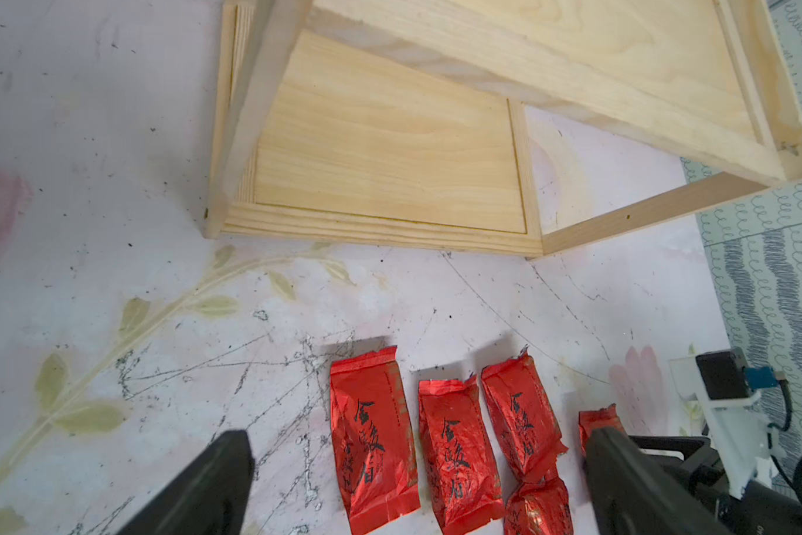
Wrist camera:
### To get the red foil sachet at pixel [526, 423] over to the red tea bag at pixel [373, 443], would it have to go right or left in the image?
(A) left
(B) right
(A)

### Is the red tea bag at pixel [373, 443] too broad to fit between fingers with a 10 cm opening?
(A) Yes
(B) No
(B)

